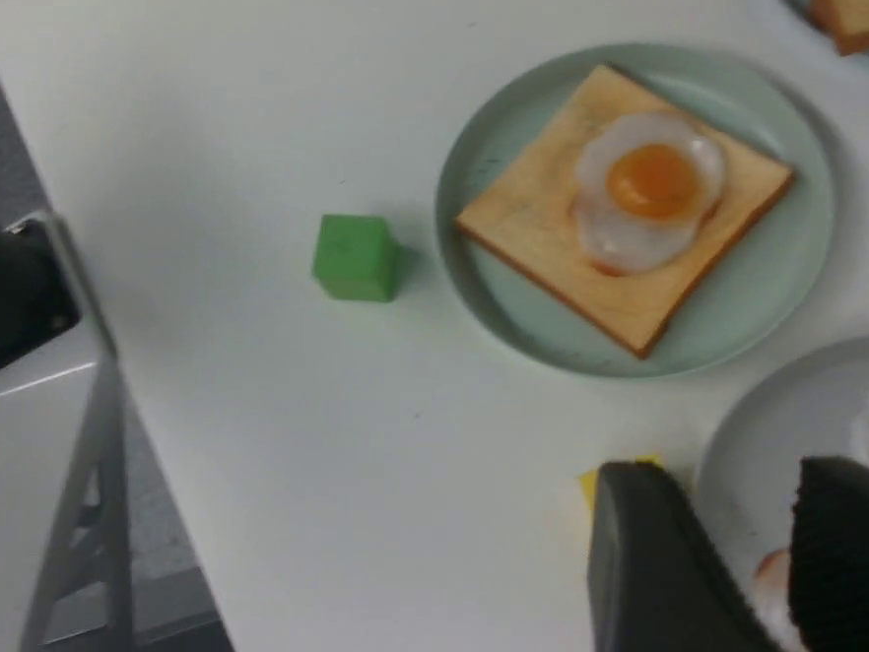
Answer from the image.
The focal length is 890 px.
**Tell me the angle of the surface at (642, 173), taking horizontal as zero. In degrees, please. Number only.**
4

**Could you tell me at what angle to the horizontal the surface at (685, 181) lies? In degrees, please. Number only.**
19

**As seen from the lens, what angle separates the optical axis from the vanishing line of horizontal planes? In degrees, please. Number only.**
66

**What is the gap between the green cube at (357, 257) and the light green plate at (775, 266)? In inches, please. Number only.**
0.9

